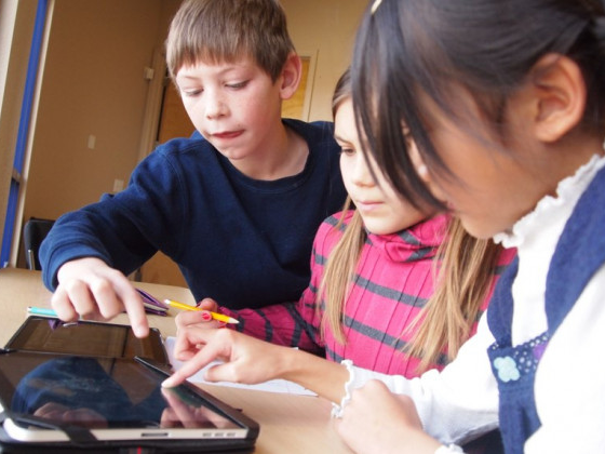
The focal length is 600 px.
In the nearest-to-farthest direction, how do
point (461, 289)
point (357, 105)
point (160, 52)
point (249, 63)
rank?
point (357, 105)
point (461, 289)
point (249, 63)
point (160, 52)

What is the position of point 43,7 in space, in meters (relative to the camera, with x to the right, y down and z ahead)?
(-1.23, -1.04, 2.88)

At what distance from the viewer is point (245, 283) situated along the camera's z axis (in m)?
1.24

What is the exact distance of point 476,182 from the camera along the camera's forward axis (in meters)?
0.46

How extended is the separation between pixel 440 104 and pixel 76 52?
352cm

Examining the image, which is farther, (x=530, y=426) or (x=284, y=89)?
(x=284, y=89)

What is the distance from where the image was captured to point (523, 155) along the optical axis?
45cm

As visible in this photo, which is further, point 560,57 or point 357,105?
point 357,105

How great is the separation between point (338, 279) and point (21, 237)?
228 cm

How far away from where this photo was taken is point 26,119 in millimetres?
2862

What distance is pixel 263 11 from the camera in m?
1.18

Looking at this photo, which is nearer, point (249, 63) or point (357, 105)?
point (357, 105)

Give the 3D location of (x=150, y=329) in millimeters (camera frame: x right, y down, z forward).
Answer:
(-233, 157, 929)

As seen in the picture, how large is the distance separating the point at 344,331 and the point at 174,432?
0.59 m

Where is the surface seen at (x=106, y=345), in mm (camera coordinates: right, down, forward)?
(-250, 151, 771)

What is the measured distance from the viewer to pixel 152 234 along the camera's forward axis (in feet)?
3.79

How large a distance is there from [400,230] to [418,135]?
569 millimetres

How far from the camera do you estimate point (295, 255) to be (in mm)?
1261

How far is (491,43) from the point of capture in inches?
16.8

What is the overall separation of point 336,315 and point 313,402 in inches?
13.3

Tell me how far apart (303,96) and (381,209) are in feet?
11.0

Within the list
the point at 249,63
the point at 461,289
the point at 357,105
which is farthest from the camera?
the point at 249,63

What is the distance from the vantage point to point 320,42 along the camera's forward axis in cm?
420
